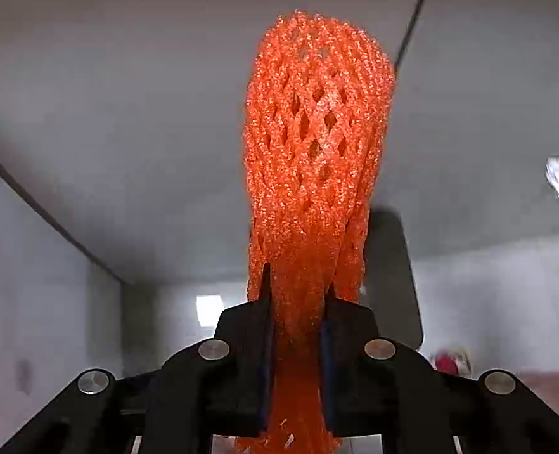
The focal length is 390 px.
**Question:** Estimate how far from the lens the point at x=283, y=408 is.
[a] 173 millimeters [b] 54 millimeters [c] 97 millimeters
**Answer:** [c]

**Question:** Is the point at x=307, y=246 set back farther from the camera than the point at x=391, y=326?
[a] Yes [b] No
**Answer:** [b]

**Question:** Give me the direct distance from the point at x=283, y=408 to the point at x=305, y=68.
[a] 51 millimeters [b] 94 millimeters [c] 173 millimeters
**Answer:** [b]

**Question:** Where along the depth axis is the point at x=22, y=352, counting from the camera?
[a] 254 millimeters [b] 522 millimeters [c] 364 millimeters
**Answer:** [c]

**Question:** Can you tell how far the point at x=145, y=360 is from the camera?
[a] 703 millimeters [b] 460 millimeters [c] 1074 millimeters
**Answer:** [a]

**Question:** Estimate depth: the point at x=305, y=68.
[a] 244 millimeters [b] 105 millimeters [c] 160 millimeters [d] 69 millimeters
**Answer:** [b]

